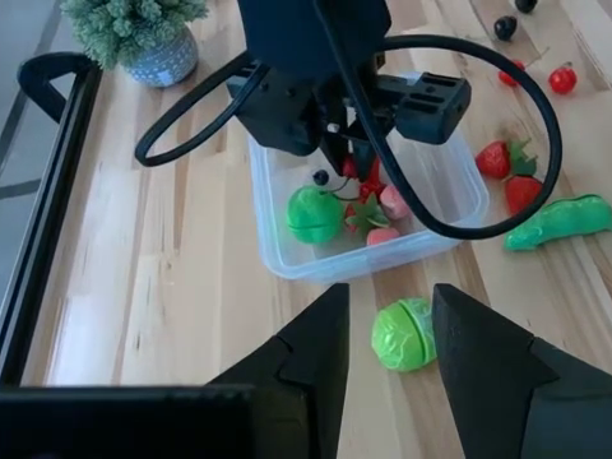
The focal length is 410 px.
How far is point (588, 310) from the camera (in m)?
0.311
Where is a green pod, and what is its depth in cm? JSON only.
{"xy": [583, 216], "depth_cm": 32.1}
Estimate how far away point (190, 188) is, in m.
0.443
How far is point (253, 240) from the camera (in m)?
0.395
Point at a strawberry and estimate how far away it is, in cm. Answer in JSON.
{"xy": [524, 185], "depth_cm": 34.3}
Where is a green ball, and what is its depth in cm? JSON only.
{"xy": [314, 205], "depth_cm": 34.9}
